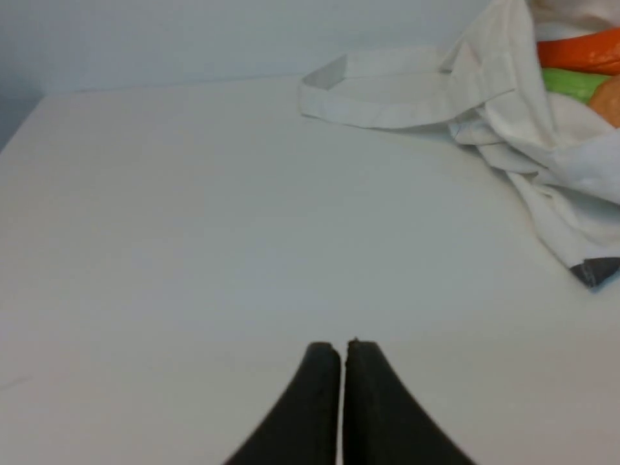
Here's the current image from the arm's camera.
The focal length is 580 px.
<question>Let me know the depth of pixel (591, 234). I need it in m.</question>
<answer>0.324</answer>
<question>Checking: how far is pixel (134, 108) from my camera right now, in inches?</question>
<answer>20.7</answer>
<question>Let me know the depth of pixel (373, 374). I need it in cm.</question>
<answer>9.9</answer>
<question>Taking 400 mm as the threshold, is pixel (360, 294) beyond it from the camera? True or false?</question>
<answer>False</answer>
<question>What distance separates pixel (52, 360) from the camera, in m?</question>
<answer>0.305</answer>
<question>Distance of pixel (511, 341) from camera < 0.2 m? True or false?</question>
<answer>False</answer>
